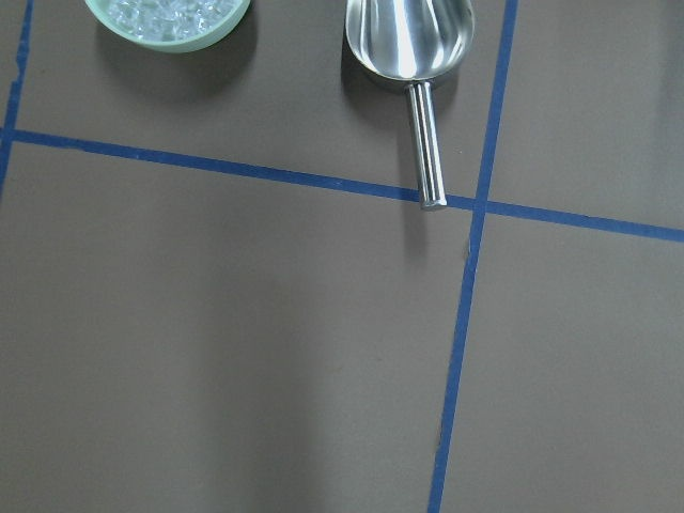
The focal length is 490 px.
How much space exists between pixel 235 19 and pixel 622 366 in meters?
0.410

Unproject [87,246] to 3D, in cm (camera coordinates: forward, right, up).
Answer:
(41.1, -21.3, 0.7)

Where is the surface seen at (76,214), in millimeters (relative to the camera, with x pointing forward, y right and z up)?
(412, -223, 34)

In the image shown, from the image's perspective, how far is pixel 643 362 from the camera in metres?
0.401

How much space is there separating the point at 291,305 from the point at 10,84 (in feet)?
0.992

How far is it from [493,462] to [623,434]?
0.355ft

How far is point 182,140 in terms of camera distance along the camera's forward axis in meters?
0.412

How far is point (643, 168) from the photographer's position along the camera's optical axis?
40.6cm

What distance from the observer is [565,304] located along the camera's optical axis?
404 millimetres

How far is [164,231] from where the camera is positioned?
0.410m

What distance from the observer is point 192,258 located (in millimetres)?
409

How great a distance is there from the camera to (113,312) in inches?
16.10

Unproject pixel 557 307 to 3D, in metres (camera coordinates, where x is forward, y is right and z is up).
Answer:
(0.404, 0.175, -0.043)

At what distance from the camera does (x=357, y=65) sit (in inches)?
16.19

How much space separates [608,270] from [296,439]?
29.0cm

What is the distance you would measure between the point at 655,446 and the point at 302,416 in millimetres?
288

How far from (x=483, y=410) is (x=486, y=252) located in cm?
12.9

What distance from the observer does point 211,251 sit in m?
0.409
